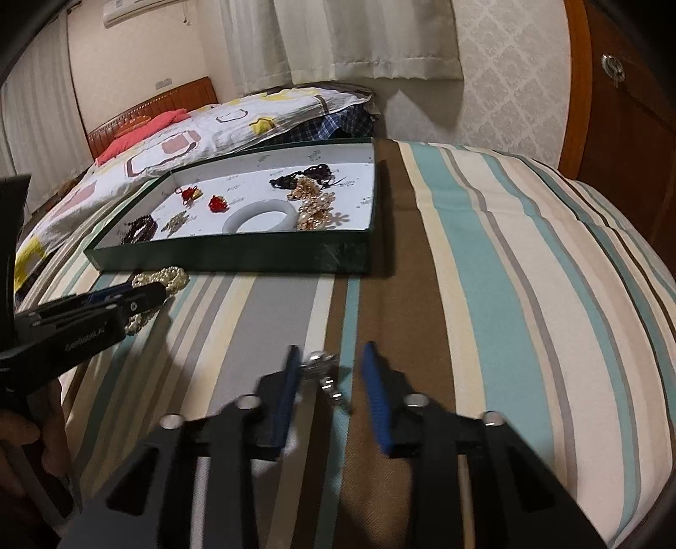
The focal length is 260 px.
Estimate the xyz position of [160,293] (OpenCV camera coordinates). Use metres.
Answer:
(-0.128, 0.003, 0.165)

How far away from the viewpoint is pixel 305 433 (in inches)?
4.13

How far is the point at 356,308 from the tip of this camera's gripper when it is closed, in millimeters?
37

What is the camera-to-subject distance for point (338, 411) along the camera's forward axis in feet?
0.362

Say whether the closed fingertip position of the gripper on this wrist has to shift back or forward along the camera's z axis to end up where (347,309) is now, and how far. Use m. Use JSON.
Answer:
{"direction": "forward", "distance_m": 0.022}

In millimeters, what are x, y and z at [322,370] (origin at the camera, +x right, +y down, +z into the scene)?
(-4, 40, 123)

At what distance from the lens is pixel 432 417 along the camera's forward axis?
6.9cm

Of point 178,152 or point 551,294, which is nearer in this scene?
point 551,294

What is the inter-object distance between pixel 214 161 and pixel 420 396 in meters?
0.393

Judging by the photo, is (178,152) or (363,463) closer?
(363,463)

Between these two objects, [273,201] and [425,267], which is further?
[273,201]

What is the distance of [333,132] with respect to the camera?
2.470 feet

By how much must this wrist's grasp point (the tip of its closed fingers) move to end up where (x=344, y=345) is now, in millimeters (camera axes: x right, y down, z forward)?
(7, -7, 6)

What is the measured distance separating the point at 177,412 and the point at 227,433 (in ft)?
0.268

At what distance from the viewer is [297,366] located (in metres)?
0.105

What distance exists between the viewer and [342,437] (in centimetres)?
10.2

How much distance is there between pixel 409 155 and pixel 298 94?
822mm

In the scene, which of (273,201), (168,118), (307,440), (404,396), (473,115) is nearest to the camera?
(404,396)

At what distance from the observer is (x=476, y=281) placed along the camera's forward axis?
152mm

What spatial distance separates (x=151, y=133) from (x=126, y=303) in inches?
87.35

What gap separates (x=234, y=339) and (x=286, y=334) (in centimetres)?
3.2

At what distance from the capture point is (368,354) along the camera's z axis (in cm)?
11.0

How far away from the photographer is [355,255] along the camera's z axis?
0.156 m

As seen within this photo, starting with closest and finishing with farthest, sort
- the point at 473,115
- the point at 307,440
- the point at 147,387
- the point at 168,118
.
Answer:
the point at 307,440 → the point at 147,387 → the point at 473,115 → the point at 168,118

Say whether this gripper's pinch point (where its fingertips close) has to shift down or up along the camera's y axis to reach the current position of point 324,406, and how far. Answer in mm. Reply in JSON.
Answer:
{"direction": "down", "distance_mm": 19}

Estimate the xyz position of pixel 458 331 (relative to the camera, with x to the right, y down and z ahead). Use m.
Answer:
(0.071, 0.023, 0.129)

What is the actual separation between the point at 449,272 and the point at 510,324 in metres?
0.054
